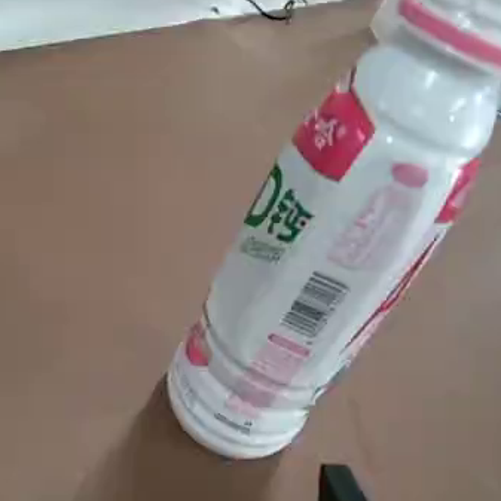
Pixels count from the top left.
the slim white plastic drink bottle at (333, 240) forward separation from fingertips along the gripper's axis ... 3.5 centimetres.
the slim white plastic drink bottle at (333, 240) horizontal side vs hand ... Right.
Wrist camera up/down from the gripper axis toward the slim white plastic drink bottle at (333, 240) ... Up.
